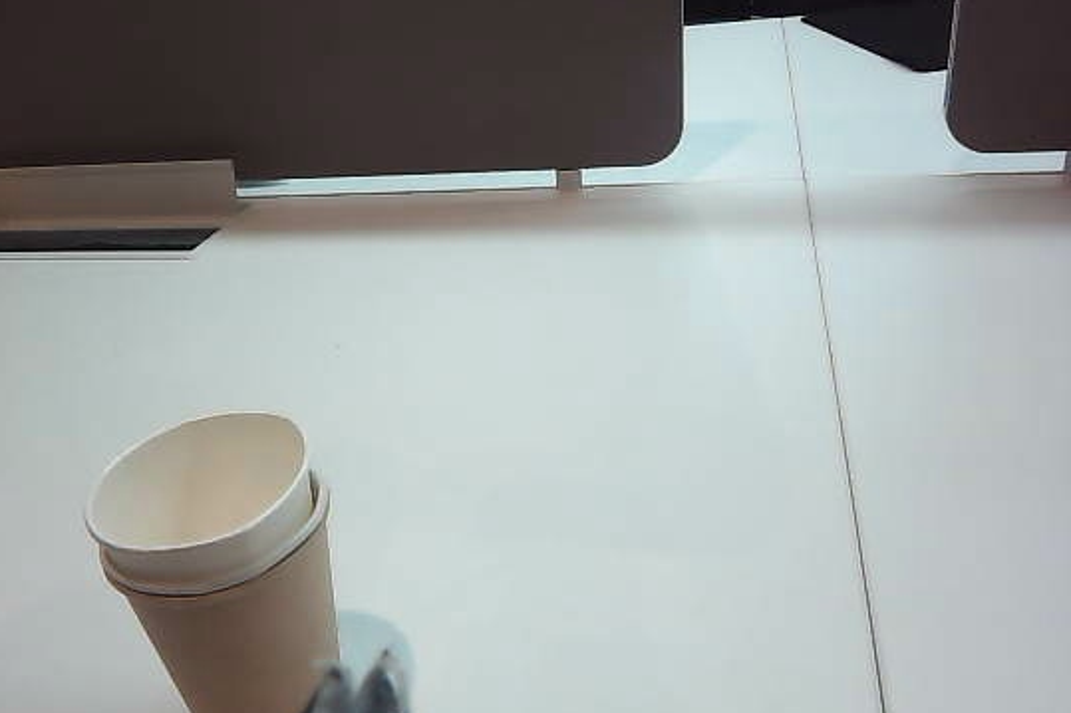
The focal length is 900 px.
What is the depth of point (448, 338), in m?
0.603
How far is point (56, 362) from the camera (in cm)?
64.7
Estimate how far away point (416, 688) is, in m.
0.349
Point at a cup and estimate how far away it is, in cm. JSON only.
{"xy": [207, 515], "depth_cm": 34.0}
